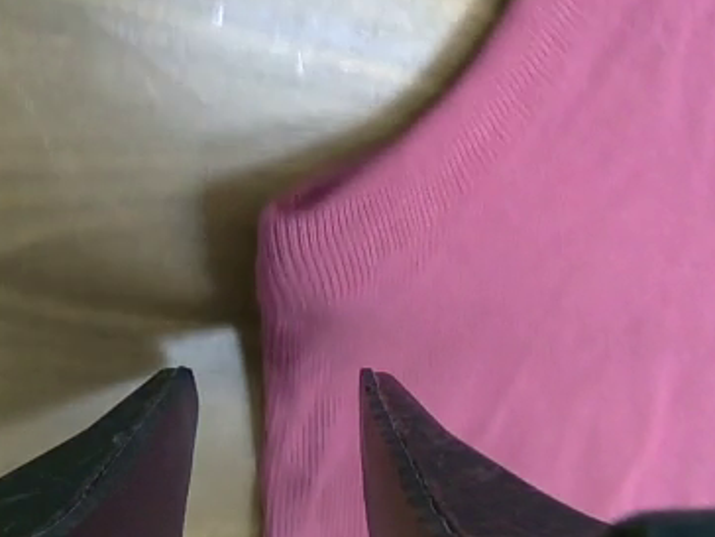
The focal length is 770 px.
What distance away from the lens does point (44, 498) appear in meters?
0.082

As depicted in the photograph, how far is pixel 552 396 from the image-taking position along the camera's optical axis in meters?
0.217

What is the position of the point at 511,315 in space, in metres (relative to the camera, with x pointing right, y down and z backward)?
(0.039, 0.012, -0.198)

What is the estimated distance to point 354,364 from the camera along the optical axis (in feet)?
0.586

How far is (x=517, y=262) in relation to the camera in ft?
0.631

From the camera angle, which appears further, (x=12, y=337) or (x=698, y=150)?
(x=698, y=150)

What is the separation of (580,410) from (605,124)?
0.083 m

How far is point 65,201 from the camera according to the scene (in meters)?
0.133

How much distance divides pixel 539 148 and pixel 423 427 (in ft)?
0.313

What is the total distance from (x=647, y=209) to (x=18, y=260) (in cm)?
15.6

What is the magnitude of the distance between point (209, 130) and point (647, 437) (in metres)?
0.177

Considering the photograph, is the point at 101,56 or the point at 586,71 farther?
the point at 586,71

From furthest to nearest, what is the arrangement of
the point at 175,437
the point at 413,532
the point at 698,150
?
the point at 698,150, the point at 175,437, the point at 413,532

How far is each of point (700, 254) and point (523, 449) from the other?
0.075 m

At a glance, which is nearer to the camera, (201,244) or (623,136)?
(201,244)

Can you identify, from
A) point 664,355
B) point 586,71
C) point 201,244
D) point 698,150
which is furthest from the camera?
point 664,355

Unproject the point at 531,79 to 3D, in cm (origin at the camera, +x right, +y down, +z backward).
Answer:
(3.8, -4.2, -17.4)

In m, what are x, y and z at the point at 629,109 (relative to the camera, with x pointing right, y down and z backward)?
(0.066, -0.038, -0.192)

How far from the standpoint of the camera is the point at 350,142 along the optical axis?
158mm

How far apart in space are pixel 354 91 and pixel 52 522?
10.4 centimetres

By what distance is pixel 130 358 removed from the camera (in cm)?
15.0

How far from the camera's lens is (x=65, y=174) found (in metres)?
0.132

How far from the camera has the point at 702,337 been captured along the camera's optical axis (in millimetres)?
241
